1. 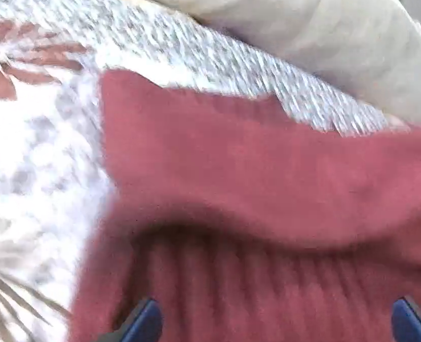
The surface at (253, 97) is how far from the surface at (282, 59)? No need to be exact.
roughly 23cm

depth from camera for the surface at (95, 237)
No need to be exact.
roughly 17cm

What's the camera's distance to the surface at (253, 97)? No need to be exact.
roughly 42cm

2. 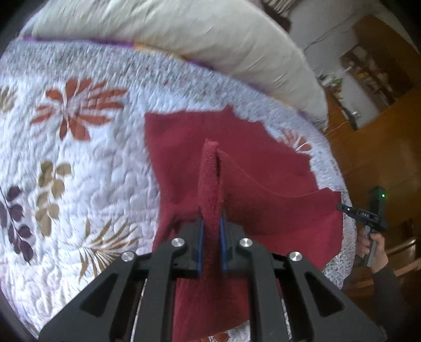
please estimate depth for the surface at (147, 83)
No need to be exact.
roughly 29cm

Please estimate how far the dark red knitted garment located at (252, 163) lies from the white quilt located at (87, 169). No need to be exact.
roughly 30cm

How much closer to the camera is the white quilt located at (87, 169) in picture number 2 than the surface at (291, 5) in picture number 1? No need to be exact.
34cm

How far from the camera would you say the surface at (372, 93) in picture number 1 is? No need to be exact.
roughly 65cm

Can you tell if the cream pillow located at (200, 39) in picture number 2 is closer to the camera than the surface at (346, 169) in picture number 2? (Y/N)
Y

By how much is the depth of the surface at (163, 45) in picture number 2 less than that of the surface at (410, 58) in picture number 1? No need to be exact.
26cm

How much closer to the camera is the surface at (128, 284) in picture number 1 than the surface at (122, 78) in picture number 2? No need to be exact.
10cm

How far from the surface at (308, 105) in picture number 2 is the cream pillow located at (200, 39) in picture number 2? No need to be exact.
roughly 63cm

